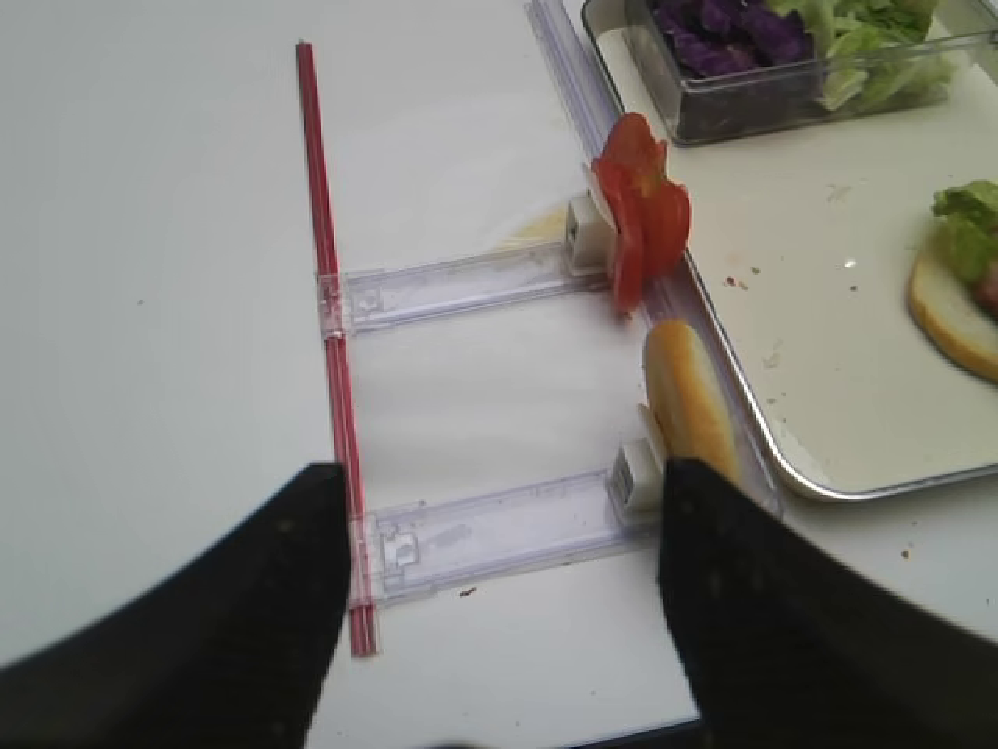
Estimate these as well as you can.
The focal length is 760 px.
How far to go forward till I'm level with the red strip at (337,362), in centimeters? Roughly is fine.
25 centimeters
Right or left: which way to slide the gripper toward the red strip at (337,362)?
Left
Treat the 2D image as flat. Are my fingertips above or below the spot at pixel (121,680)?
Above
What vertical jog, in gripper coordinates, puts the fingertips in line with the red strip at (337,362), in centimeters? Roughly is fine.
8 centimeters down
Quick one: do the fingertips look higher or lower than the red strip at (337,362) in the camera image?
Lower
